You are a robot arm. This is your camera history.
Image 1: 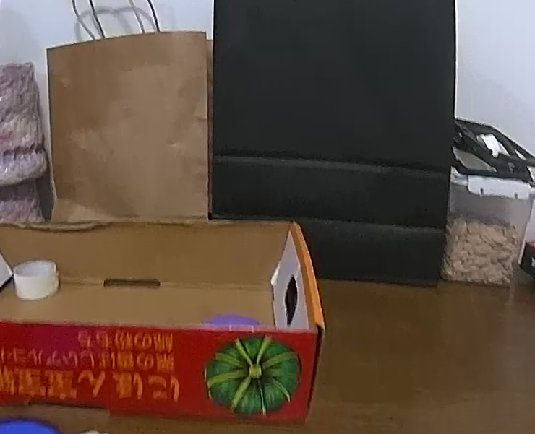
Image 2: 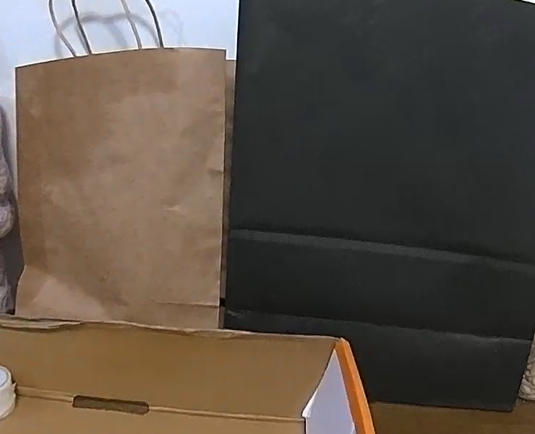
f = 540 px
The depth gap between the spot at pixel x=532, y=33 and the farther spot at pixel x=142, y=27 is 129 millimeters.
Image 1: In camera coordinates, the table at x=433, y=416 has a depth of 344 millimeters.
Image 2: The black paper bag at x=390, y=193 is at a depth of 386 millimeters.
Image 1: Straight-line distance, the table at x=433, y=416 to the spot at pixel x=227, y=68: 384 millimeters.
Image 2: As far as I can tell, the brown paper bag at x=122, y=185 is 440 millimeters from the camera.
